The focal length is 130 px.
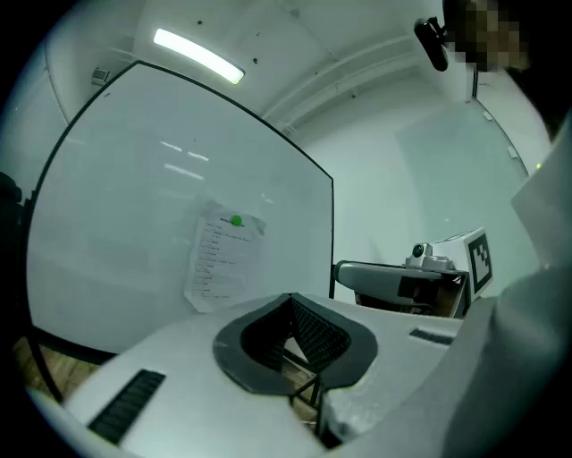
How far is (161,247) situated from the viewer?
253 mm

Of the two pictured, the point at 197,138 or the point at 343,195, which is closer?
the point at 197,138

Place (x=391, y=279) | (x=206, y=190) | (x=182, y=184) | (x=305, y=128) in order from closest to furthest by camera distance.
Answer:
1. (x=391, y=279)
2. (x=182, y=184)
3. (x=206, y=190)
4. (x=305, y=128)

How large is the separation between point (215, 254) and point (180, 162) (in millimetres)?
276

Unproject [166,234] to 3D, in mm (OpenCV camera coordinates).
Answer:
(-292, 17, 264)

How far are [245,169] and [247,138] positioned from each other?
139mm

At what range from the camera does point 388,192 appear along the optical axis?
1.028 metres

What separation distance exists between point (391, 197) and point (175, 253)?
143.9 cm

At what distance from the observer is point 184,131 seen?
0.294 m

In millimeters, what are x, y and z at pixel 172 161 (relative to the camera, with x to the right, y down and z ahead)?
(-308, -178, 276)

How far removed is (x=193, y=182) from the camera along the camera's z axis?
1.043 ft

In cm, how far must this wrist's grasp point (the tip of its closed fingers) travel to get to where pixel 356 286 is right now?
6.3

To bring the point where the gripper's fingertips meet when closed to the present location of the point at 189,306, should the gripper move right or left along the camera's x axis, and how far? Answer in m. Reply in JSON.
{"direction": "left", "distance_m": 0.260}

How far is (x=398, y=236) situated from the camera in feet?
2.993

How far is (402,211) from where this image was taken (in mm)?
922

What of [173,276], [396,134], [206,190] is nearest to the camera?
[173,276]

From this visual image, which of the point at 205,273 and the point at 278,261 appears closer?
the point at 205,273

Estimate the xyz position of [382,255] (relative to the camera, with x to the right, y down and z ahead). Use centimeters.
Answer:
(78.3, 22.8, 96.4)

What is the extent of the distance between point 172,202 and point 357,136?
6.243 feet

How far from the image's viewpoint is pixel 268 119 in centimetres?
196.7

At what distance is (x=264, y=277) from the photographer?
44.6cm

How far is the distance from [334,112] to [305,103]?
1.608ft

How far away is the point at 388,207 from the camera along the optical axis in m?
1.006

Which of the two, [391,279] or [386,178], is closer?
[391,279]

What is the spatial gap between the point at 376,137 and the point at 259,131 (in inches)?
57.62

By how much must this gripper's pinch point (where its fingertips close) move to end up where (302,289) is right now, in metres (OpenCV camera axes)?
(0.063, 0.224, 0.462)

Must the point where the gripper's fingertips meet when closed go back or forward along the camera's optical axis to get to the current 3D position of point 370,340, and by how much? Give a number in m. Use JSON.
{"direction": "back", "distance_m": 0.066}
